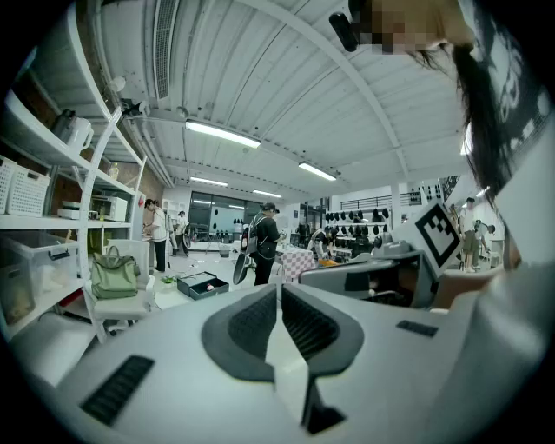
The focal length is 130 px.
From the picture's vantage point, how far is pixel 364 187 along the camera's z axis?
11.663ft

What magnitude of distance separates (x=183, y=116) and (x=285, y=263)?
2454mm

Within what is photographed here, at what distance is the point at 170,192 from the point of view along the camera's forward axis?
3975 mm

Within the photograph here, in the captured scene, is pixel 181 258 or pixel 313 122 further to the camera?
pixel 181 258

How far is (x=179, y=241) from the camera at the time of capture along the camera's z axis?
3625mm

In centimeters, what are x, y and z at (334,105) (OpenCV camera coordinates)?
(82.0, -167.5, 141.9)

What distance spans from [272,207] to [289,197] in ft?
9.667

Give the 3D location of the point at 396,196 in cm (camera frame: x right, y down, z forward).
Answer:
(327.0, -69.0, 283.7)

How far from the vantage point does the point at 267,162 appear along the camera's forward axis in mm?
3227

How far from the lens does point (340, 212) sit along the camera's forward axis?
12.225 feet

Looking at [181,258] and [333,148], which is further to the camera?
[181,258]

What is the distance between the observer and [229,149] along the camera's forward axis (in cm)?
267.1

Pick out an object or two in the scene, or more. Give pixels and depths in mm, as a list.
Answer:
- box (196,280): 754 mm

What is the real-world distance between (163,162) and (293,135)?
3435 millimetres

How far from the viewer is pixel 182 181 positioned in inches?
163.73

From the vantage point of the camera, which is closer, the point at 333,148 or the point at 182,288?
the point at 182,288

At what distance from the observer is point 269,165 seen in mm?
3369

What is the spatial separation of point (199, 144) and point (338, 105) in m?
2.817
